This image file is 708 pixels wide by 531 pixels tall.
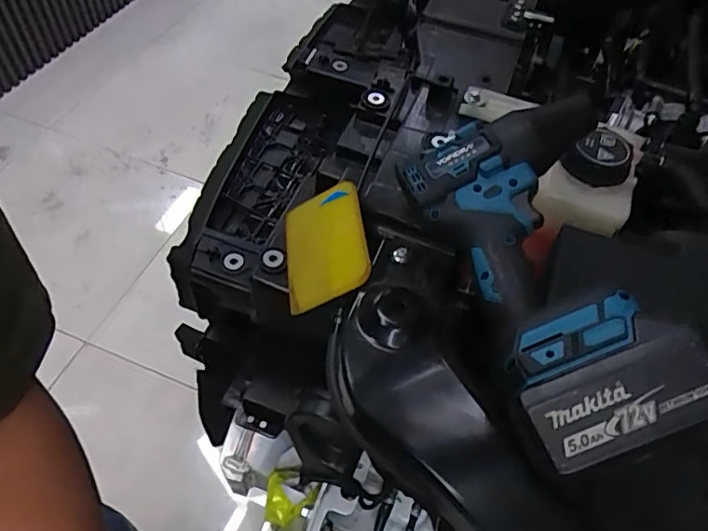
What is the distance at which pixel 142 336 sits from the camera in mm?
1419

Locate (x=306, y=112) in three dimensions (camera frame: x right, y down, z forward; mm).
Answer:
(-63, -202, 737)

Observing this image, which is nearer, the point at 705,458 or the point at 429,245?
the point at 705,458

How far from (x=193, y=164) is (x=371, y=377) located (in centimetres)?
160.8

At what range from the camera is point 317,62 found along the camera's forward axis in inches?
28.57

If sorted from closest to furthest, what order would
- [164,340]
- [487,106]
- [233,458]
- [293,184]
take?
[487,106]
[293,184]
[233,458]
[164,340]

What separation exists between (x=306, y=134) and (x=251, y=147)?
79 mm

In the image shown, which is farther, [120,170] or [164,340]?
[120,170]

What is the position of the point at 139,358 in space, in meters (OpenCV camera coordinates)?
(-0.540, 0.233, 1.406)

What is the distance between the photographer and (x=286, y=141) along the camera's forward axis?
71.5cm

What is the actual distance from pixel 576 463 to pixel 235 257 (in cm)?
34.5

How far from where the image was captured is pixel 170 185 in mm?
1796

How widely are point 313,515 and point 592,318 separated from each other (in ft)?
1.357

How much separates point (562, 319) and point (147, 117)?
2.048 meters

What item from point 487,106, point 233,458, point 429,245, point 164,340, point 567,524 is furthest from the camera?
point 164,340

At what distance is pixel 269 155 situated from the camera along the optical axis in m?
0.692

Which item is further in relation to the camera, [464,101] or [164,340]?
[164,340]

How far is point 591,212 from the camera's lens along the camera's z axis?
0.485 meters

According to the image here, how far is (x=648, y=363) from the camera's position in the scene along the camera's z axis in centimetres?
30.1

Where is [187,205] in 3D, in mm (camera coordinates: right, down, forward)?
(-522, -189, 1754)

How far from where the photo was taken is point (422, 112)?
591mm

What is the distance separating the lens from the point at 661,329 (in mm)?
311

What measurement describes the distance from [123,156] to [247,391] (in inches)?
61.29
